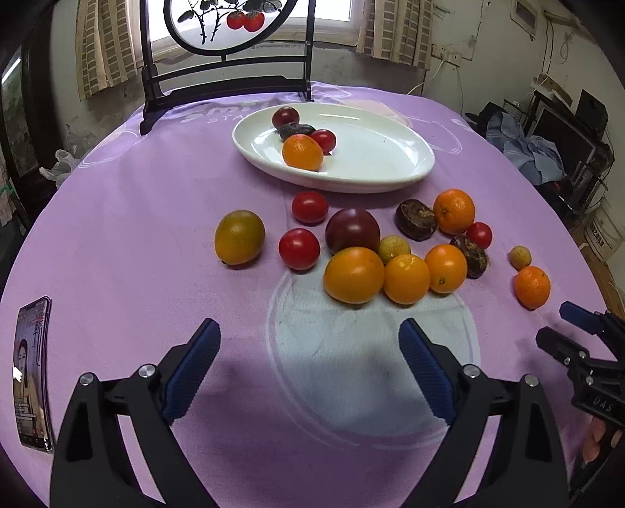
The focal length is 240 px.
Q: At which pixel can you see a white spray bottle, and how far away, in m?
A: I can't tell, because I don't see any white spray bottle.
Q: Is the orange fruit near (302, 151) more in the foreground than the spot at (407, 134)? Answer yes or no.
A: Yes
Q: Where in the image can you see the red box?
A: I don't see any red box in this image.
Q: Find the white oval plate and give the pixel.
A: (371, 156)
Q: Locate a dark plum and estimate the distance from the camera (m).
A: (352, 230), 0.166 m
